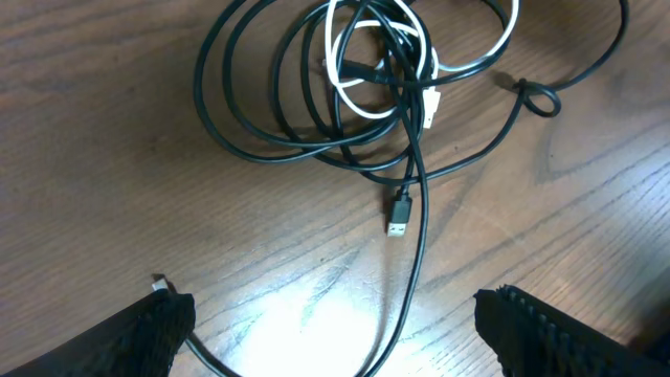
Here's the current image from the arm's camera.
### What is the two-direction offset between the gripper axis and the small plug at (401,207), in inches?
Right 1.7 in and down 1.7 in.

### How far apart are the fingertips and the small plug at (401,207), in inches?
5.8 in.

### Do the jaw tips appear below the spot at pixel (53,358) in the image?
No.

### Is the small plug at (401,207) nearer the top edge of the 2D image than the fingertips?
Yes.

